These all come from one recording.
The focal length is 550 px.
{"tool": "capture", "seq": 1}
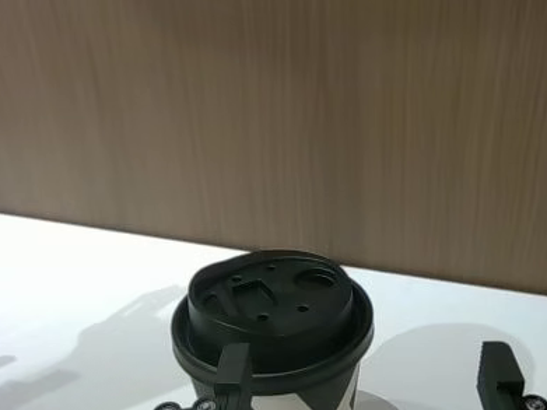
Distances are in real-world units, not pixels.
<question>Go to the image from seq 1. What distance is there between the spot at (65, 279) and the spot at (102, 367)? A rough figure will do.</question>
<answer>Around 14 centimeters, point to point.</answer>
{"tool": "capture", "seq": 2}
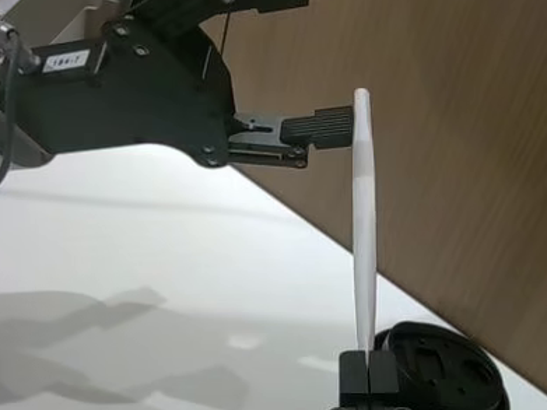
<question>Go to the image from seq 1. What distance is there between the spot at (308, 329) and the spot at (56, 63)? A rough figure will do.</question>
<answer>My estimate is 40 centimeters.</answer>
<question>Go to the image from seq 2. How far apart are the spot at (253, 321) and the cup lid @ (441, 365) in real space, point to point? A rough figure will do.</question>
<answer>Just about 20 centimeters.</answer>
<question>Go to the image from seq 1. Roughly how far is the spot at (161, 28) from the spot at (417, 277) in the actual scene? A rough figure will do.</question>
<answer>About 29 centimeters, straight-line.</answer>
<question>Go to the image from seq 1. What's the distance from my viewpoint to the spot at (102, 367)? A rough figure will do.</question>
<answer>Maybe 37 centimeters.</answer>
